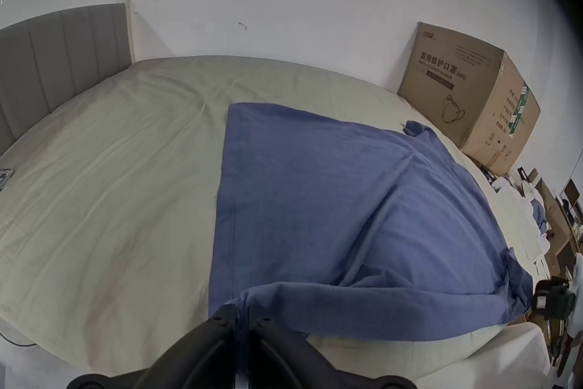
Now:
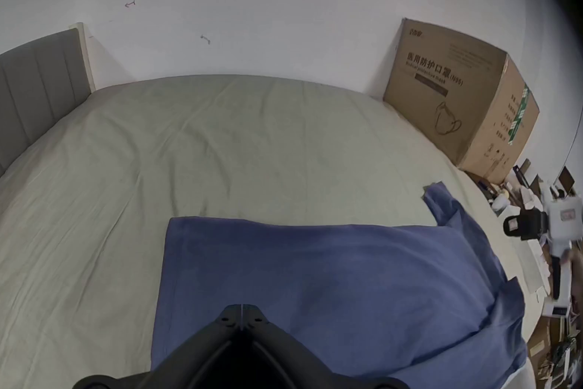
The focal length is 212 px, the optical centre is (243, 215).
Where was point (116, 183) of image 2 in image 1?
[183, 108]
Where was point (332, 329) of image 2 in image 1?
[366, 196]
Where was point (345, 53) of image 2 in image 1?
[365, 49]
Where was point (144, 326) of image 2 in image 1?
[219, 180]
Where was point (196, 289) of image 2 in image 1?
[262, 161]
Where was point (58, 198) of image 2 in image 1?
[124, 116]
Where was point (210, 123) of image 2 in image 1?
[254, 84]
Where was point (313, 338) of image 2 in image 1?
[354, 197]
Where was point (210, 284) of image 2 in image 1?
[272, 159]
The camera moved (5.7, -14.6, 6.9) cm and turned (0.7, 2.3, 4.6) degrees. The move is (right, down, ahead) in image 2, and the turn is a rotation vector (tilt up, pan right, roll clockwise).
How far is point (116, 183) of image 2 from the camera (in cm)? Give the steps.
Match in image 1: (183, 108)
Lens distortion: too large to triangulate
Depth by eye: about 30.9 cm
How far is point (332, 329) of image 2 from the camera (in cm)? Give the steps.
Match in image 1: (366, 196)
Lens distortion: too large to triangulate
Depth by eye: about 17.9 cm
